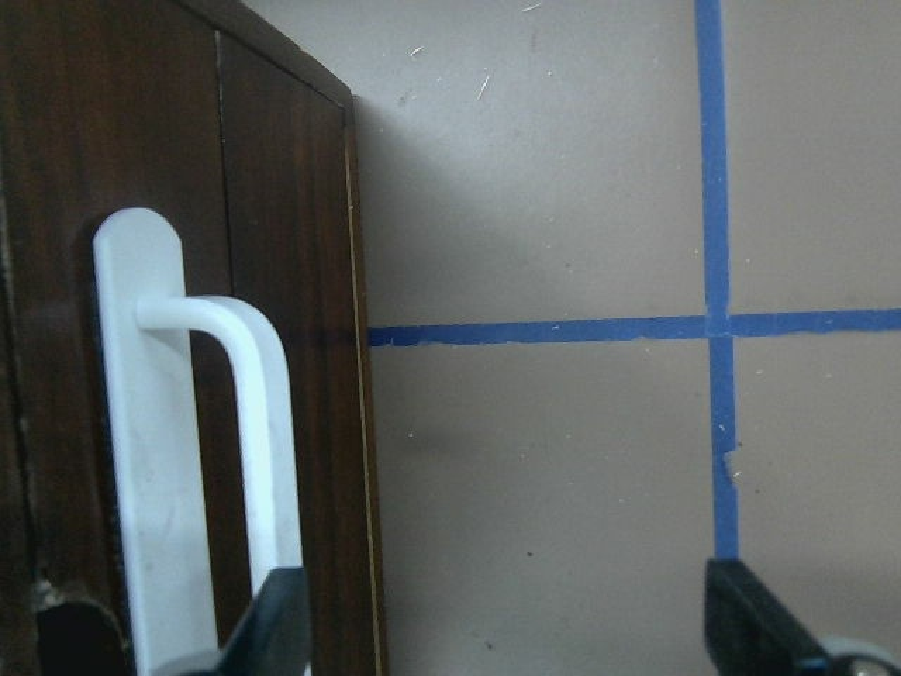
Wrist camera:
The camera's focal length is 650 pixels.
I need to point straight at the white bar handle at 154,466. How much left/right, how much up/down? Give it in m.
left: 0.083 metres, then up: 0.028 metres
